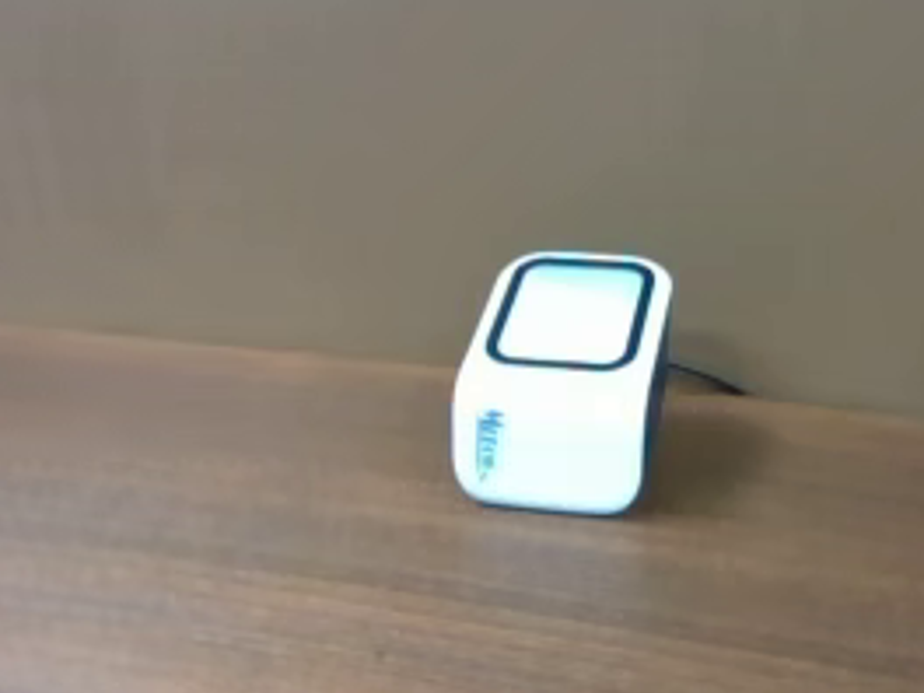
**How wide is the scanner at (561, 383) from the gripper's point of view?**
9 cm

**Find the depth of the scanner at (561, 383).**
51 cm

